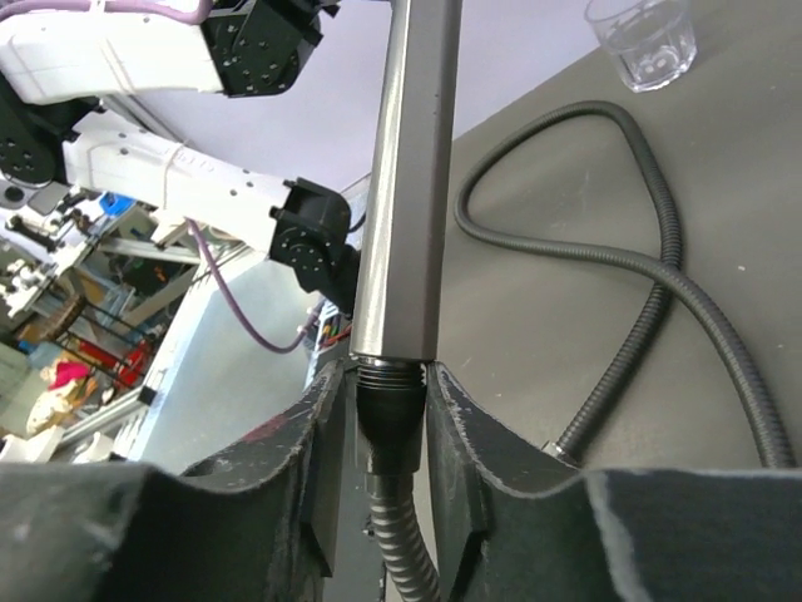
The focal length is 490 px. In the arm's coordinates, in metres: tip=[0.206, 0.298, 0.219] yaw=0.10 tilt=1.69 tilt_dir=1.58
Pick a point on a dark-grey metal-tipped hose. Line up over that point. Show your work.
Dark-grey metal-tipped hose: pixel (396, 529)
Spot straight below the gripper: (388, 371)
Error right in the image ≈ -0.015 m
Error up in the image ≈ -0.036 m
Image right, in the arm's axes = (cos(yaw), sin(yaw)) = (cos(0.10), sin(0.10)) = (0.995, 0.100)
Image up, in the arm's axes = (-sin(yaw), cos(yaw)) = (-0.100, 0.995)
Move = error right × image right + error up × image up = -0.015 × (0.995, 0.100) + (-0.036) × (-0.100, 0.995) = (-0.011, -0.037) m
Target = tip + move = (0.206, 0.298) + (-0.011, -0.037) = (0.195, 0.261) m
Length of the move = √((-0.011)² + (-0.037)²) = 0.039 m
Lined up already (within 0.02 m)? 0.039 ≥ 0.02, so no
